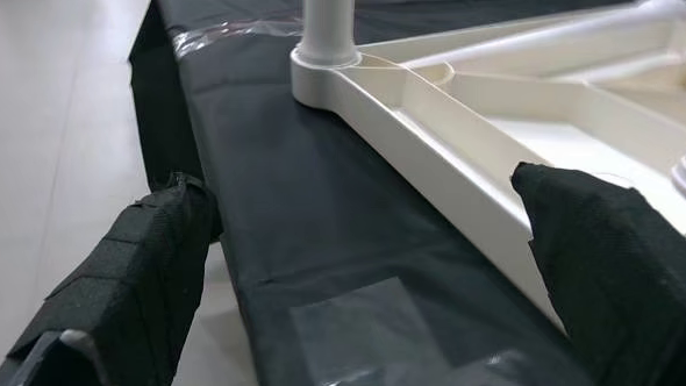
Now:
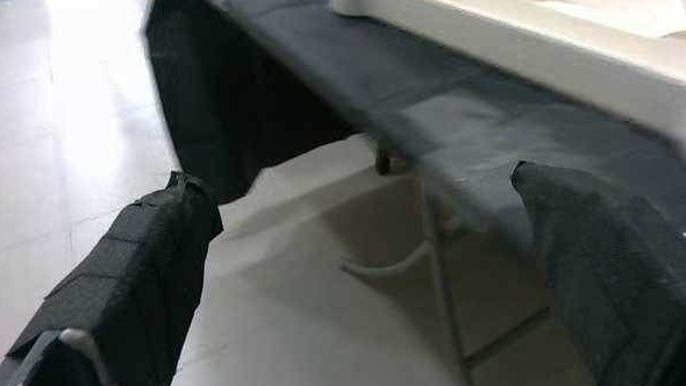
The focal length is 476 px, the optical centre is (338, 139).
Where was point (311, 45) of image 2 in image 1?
[235, 152]
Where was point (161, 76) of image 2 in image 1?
[140, 108]
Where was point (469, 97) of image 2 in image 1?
[397, 297]
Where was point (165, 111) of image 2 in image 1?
[142, 144]
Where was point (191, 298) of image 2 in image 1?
on the gripper
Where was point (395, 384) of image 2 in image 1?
out of view
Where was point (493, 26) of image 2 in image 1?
[461, 185]
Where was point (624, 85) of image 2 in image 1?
hidden
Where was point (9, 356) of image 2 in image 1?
on the gripper
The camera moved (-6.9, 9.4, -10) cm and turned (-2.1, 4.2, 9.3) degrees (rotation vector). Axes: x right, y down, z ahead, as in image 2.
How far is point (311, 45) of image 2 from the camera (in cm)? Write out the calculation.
Match in image 1: (235, 152)
Lens distortion: small
Corrected for the turn = (235, 152) rotated by (2.1, -4.2, -9.3) degrees = (200, 154)
Parallax in x = 200 - 311 = -111 px
Pixels from centre = 200 - 338 = -138 px
Depth = (focal length × move right - pixels from centre × move ahead) / parallax = (476 × (-6.9) - (-138) × (-10)) / (-111) = (-3284.4 - 1380) / (-111) = -4664.4 / (-111) = 42.0 cm
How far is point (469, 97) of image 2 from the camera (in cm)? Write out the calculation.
Match in image 1: (397, 297)
Lens distortion: small
Corrected for the turn = (397, 297) rotated by (2.1, -4.2, -9.3) degrees = (384, 268)
Parallax in y = 268 - 97 = 171 px
Pixels from centre = 268 - 139 = 129 px
Depth = (focal length × move down - pixels from centre × move ahead) / parallax = (476 × 9.4 - 129 × (-10)) / 171 = (4474.4 - (-1290)) / 171 = 5764.4 / 171 = 33.7 cm
